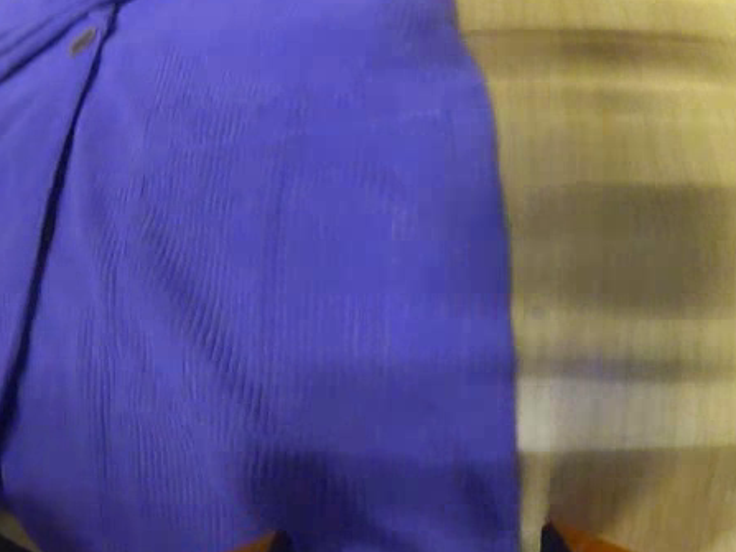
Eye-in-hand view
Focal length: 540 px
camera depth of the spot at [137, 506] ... 6.3 inches
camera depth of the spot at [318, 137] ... 6.7 inches
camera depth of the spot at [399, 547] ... 5.2 inches
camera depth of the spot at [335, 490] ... 5.5 inches
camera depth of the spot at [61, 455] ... 6.9 inches
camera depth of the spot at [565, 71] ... 6.2 inches
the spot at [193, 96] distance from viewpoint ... 7.7 inches
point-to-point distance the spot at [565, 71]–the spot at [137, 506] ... 8.9 inches
